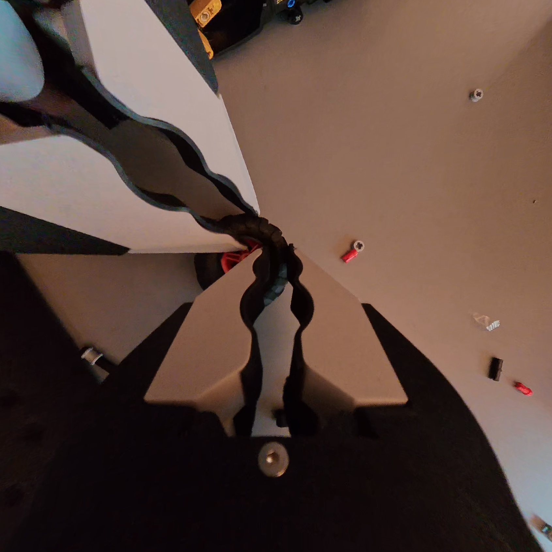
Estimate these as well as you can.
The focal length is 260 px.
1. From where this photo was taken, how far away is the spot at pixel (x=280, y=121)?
17.5 cm
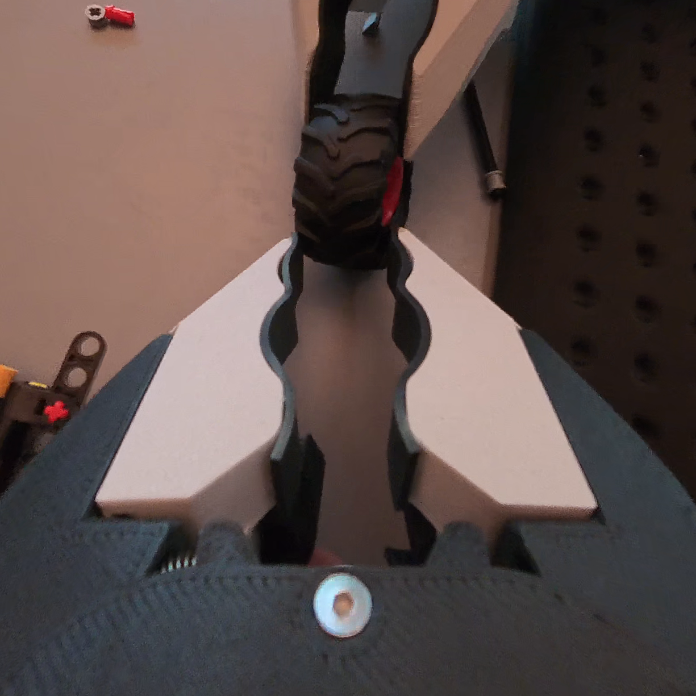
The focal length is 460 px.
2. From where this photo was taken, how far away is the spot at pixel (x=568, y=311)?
16.1 cm
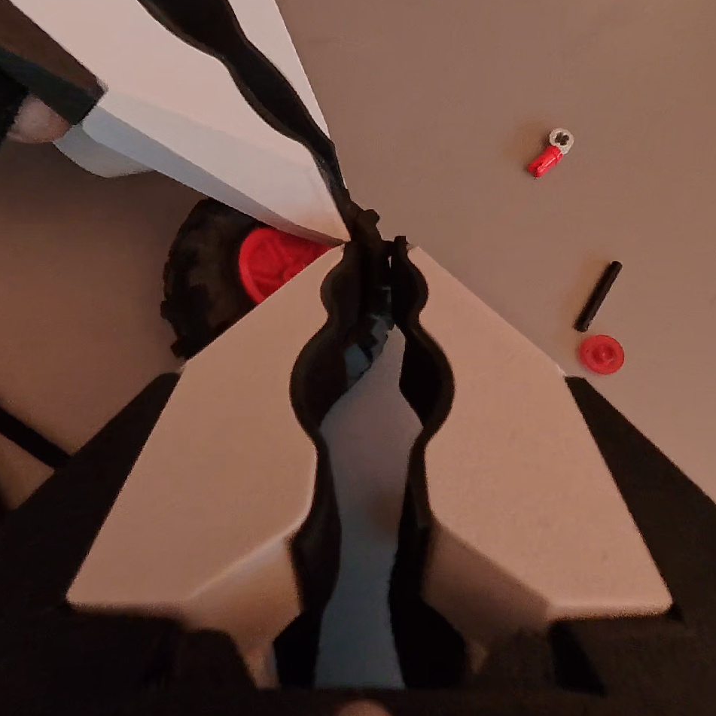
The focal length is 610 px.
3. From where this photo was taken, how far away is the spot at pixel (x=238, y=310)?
14.1 cm
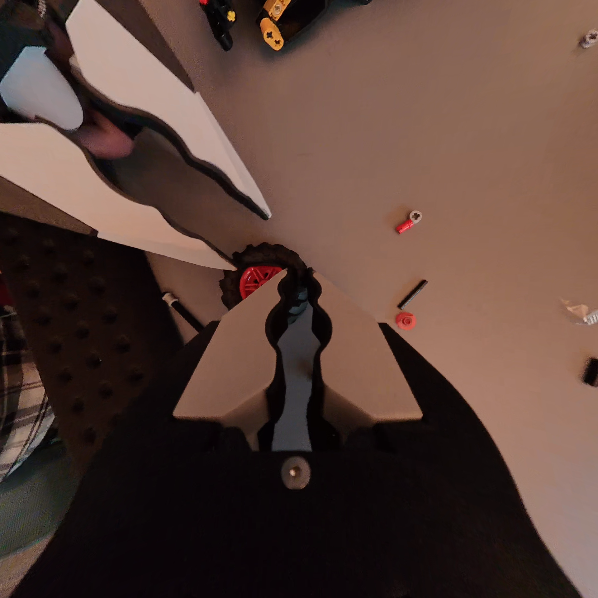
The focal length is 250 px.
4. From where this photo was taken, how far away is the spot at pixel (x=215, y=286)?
18.0 cm
